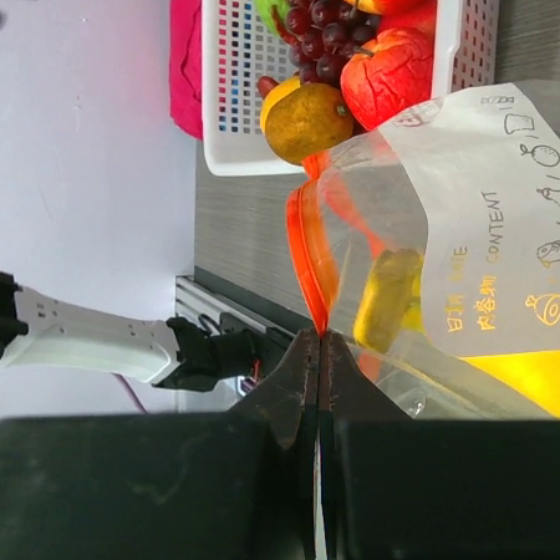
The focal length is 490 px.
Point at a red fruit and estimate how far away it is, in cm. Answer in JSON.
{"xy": [386, 81], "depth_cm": 29.0}
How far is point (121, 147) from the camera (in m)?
0.824
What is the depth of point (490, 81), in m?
0.363
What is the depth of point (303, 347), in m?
0.122
